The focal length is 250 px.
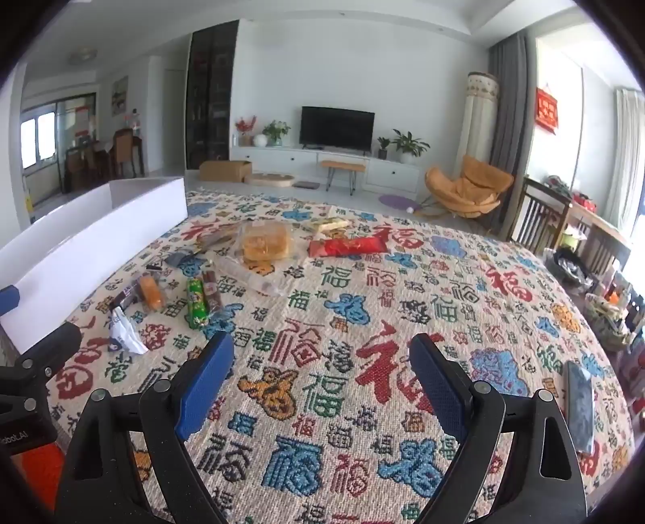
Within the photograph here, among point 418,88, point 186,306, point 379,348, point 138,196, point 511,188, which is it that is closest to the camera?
point 379,348

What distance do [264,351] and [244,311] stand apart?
68 mm

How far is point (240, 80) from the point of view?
2380 mm

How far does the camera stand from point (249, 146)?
9.374 feet

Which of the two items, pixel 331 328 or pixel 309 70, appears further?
pixel 309 70

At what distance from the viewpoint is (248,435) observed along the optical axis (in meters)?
0.167

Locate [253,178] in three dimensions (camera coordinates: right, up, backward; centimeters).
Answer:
(-75.1, 101.6, -266.2)

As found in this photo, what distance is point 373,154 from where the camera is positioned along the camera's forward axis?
2.670m

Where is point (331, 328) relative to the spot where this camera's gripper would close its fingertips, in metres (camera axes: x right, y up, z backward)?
(0.013, -0.035, -0.155)

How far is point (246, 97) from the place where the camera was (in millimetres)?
2564

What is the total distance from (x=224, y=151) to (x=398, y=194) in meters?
2.279

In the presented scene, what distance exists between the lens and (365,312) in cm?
31.4

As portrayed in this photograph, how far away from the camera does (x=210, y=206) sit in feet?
1.938

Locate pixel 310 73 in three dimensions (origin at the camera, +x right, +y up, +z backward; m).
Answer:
(-0.109, 2.301, -2.315)

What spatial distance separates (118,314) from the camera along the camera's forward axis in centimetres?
19.7

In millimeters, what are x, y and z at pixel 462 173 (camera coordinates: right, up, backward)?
(1434, 929, -2064)

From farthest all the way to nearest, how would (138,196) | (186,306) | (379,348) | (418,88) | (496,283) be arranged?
1. (418,88)
2. (496,283)
3. (138,196)
4. (186,306)
5. (379,348)

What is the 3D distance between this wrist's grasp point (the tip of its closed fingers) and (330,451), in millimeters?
118

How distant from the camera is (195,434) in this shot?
0.157m

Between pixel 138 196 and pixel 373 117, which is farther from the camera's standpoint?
pixel 373 117

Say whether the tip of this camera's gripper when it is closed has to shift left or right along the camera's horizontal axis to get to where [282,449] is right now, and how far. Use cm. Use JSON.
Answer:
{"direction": "left", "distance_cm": 3.1}

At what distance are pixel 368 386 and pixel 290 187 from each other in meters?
2.617

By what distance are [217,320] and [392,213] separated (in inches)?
80.65

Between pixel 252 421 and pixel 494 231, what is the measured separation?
8.714 ft

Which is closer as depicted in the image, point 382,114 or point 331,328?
point 331,328

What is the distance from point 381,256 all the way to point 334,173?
2.457 metres

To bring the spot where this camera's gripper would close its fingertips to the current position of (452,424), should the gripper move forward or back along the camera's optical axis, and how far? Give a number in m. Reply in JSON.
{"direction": "back", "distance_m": 0.068}
